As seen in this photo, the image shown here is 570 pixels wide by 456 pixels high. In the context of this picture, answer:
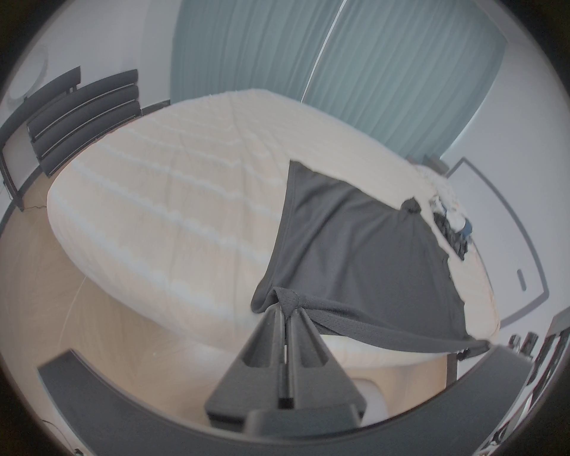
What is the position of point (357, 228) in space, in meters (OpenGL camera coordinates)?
(0.140, -0.001, -0.279)

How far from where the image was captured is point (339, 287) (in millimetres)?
199

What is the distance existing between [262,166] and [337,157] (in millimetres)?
311

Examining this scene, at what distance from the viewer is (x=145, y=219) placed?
0.161 m

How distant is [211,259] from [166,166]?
20.2 centimetres

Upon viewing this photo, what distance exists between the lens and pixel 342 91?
3.654 feet

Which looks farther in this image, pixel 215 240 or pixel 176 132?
pixel 176 132

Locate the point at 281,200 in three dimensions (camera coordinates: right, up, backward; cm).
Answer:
(-0.6, 4.8, -26.4)

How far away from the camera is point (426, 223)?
0.448 m

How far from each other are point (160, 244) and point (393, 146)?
2074 mm

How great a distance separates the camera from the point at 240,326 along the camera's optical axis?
14.6 centimetres

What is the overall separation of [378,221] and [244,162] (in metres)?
0.322

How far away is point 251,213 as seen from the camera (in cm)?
22.5

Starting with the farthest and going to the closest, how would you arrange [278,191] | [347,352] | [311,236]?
[278,191]
[311,236]
[347,352]

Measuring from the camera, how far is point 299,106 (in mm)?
877

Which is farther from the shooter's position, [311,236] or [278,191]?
[278,191]

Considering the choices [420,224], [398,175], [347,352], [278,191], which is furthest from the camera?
[398,175]

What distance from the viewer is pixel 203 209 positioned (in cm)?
20.2

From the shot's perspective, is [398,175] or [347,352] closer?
[347,352]

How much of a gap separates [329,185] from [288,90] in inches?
60.72

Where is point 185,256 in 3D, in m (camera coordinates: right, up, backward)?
(-0.115, -0.033, -0.159)

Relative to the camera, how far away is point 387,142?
1370 millimetres

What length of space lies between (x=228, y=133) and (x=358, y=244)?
0.406m
